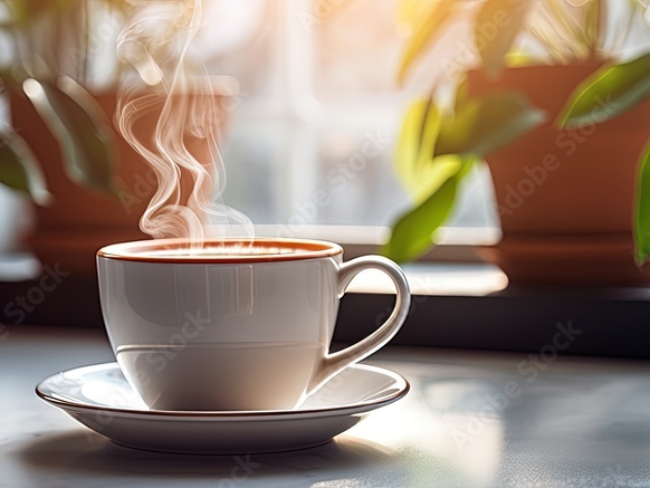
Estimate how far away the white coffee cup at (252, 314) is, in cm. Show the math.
Edges: (100, 305), (410, 305)
True size ≈ 16.5 cm
Apparent size = 410 − 100 = 310 px
Focal length ≈ 1110 px
Distance from the camera = focal length × true size ÷ apparent size = 1110 × 16.5 ÷ 310 = 59.1 cm
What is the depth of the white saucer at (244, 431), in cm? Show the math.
Edges: (34, 391), (407, 394)
True size ≈ 18.8 cm
Apparent size = √((407 − 34)² + (394 − 391)²) = 373 px
Distance from the camera = focal length × true size ÷ apparent size = 1110 × 18.8 ÷ 373 = 55.9 cm
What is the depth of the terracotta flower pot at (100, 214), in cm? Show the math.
Edges: (9, 115), (226, 115)
True size ≈ 21.4 cm
Apparent size = 226 − 9 = 217 px
Distance from the camera = focal length × true size ÷ apparent size = 1110 × 21.4 ÷ 217 = 109.5 cm
